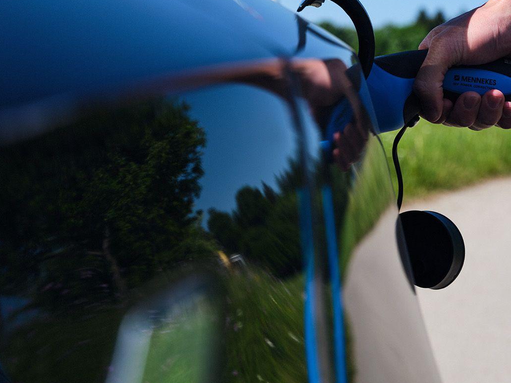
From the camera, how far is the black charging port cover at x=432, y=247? around 845 mm
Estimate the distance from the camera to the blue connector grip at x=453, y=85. around 950 mm
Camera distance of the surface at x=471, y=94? around 944 mm
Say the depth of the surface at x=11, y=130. around 468 mm
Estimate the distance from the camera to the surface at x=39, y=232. around 470 mm
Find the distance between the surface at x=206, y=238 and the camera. around 527 mm
